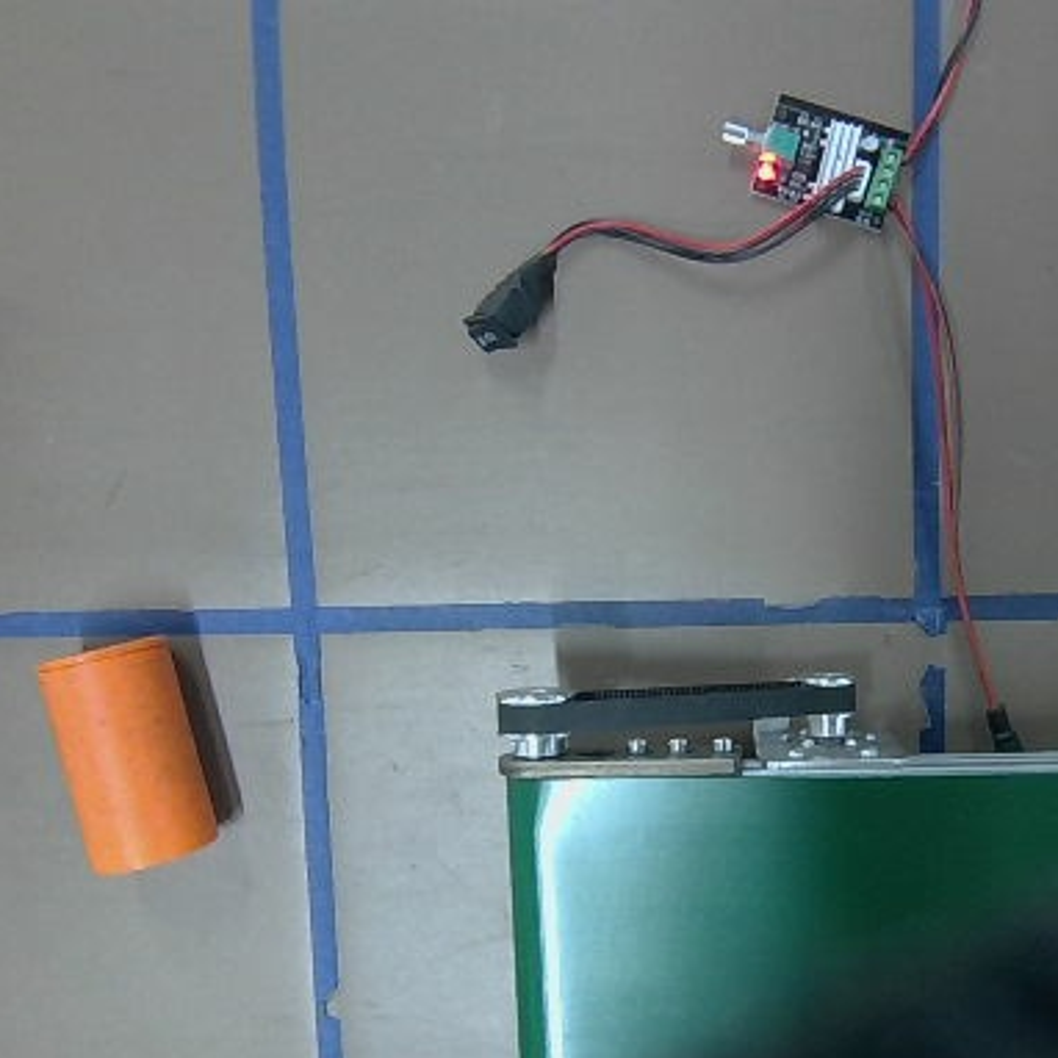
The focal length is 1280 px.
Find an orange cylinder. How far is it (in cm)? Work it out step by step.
Location: (128, 749)
Edges: (101, 650), (158, 861)
Size in pixels = sqrt((158 - 101)^2 + (861 - 650)^2) = 219 px
Actual size: about 8.0 cm
Depth = focal length * actual size / size in pixels = 1280 * 8.0 / 219 = 46.8 cm
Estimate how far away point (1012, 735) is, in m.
0.49
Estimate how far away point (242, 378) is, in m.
0.48
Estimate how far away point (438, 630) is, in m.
0.50
